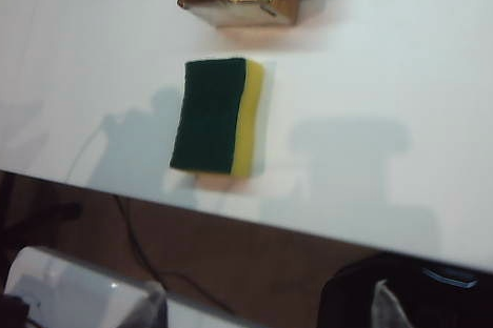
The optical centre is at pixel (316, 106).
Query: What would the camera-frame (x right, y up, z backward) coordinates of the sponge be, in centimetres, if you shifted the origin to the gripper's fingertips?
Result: [-7.3, 5.4, -32.1]
